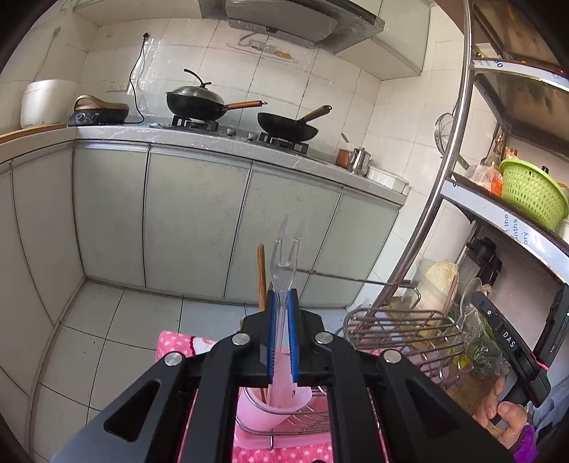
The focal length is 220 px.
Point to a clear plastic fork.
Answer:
(283, 277)

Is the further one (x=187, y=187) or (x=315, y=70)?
(x=315, y=70)

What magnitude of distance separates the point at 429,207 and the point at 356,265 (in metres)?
0.709

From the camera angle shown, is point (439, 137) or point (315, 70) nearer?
point (439, 137)

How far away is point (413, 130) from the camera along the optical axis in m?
0.937

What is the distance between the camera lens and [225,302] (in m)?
1.089

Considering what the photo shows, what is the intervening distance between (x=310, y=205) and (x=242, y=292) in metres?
0.537

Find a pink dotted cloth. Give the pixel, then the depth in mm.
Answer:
[178, 344], 307 mm

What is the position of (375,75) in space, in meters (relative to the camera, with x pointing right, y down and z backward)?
(0.654, -1.168, -1.110)

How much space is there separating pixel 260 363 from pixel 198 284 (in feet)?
3.260

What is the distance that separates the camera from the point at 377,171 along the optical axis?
107.3 centimetres

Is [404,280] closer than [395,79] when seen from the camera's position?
Yes

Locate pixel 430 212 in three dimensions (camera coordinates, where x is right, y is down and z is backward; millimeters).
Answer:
(375, -74, -463)

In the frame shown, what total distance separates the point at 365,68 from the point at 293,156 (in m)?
1.052

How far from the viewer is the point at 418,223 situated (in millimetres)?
491

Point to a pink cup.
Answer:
[274, 406]

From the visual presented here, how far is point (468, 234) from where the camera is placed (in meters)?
0.638

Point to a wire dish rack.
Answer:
(402, 331)

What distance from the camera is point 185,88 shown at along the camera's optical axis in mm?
738

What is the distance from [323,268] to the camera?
1091mm

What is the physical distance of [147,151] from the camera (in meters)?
0.638
